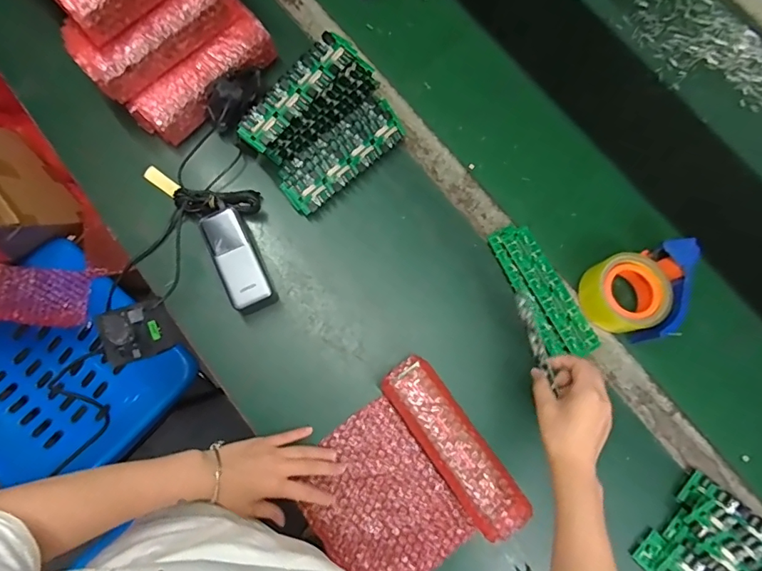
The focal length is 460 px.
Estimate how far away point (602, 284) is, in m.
0.572
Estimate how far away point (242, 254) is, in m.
0.575
